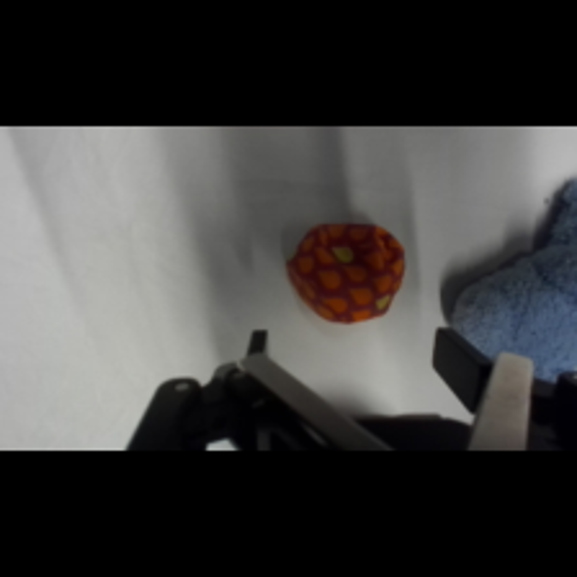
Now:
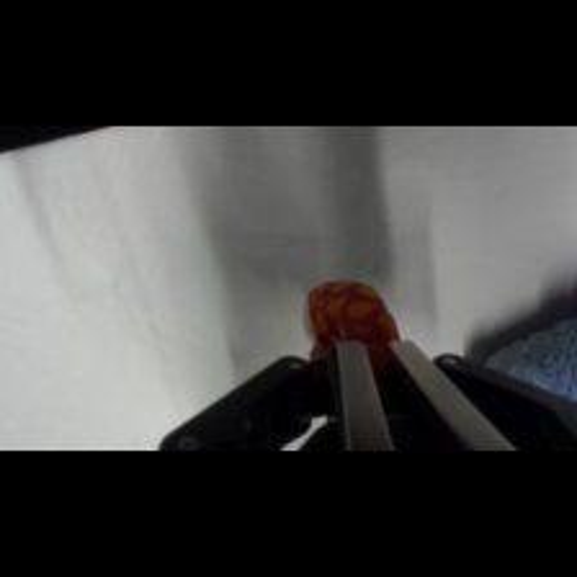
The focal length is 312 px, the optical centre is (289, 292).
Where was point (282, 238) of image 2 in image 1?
[279, 182]
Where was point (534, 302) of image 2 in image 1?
[499, 243]
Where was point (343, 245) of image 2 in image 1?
[334, 190]
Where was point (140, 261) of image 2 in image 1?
[150, 203]
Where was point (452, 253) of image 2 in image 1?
[429, 198]
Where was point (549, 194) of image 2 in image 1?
[511, 146]
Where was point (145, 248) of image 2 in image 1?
[155, 191]
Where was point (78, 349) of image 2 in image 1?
[91, 287]
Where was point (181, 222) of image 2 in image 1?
[188, 167]
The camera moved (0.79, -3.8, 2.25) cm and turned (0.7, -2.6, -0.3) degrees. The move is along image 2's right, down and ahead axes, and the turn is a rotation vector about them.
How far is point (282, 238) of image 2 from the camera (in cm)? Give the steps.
In image 1: (279, 182)
Lens distortion: small
Corrected for the turn = (279, 182) rotated by (-0.7, 2.6, 0.3) degrees = (294, 186)
Parallax in y = 186 − 238 = -52 px
Pixels from centre = 186 − 292 = -106 px
Depth = (focal length × move down − pixels from centre × move ahead) ÷ parallax = (312 × (-3.8) − (-106) × 2.25) ÷ (-52) = (-1185.6 − (-238.5)) ÷ (-52) = -947.1 ÷ (-52) = 18.2 cm
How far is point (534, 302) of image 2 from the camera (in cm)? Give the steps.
In image 1: (499, 243)
Lens distortion: small
Corrected for the turn = (499, 243) rotated by (-0.7, 2.6, 0.3) degrees = (520, 247)
Parallax in y = 247 − 302 = -55 px
Pixels from centre = 247 − 292 = -45 px
Depth = (focal length × move down − pixels from centre × move ahead) ÷ parallax = (312 × (-3.8) − (-45) × 2.25) ÷ (-55) = (-1185.6 − (-101.25)) ÷ (-55) = -1084.35 ÷ (-55) = 19.7 cm
